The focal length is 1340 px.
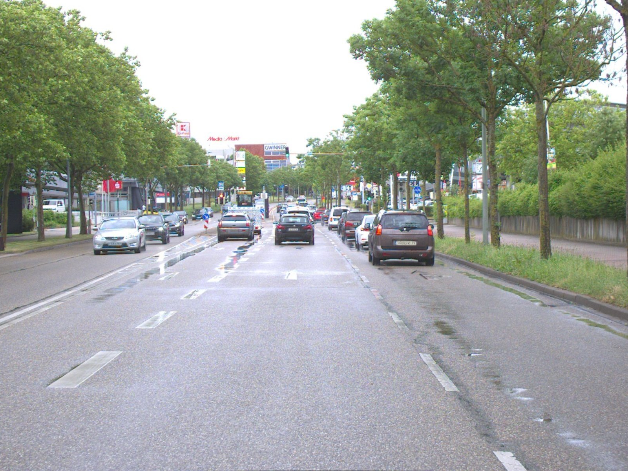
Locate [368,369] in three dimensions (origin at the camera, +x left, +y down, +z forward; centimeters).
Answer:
(-53, 130, 1319)

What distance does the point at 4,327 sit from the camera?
17692mm

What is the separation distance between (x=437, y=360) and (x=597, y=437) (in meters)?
4.68

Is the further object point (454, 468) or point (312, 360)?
point (312, 360)

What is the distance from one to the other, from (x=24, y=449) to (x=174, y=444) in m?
0.97

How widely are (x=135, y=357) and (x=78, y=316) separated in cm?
567

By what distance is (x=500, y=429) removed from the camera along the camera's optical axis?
31.7 ft

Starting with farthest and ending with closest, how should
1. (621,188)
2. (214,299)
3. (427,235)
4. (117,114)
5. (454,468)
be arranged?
(117,114) > (621,188) > (427,235) > (214,299) > (454,468)

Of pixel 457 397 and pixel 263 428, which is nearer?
pixel 263 428

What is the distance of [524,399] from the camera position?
11.4 metres

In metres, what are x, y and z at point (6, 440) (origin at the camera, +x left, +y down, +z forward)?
(2.06, 1.37, 9.02)

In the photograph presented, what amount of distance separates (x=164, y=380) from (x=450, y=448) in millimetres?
4100

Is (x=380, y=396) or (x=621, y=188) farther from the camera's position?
(x=621, y=188)

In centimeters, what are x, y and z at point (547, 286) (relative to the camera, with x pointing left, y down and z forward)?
(-466, 100, 2677)

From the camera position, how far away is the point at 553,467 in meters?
8.31

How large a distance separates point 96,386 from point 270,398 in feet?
5.50

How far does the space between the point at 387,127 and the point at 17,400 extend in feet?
199

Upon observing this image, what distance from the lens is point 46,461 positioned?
27.3 feet

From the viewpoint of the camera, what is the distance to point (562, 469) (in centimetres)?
825

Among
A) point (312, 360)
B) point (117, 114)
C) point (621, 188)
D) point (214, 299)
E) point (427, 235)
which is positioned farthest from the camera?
point (117, 114)

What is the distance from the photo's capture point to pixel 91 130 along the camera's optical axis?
6485cm

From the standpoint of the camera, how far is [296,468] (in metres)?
8.04

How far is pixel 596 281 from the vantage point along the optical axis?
24008mm
